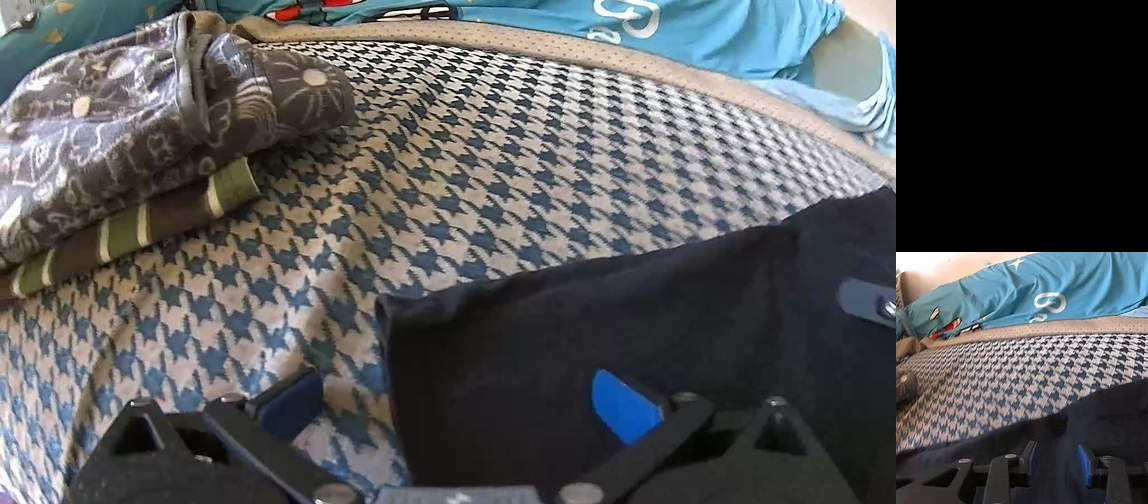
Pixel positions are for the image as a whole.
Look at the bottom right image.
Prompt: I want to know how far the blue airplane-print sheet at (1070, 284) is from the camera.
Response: 37.4 centimetres.

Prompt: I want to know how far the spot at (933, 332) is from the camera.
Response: 64.1 centimetres.

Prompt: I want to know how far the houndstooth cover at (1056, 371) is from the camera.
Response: 29.8 centimetres.

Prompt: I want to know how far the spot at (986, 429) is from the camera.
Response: 25.6 centimetres.

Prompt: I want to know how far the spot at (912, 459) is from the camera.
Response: 23.9 centimetres.

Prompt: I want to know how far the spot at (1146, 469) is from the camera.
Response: 7.0 centimetres.

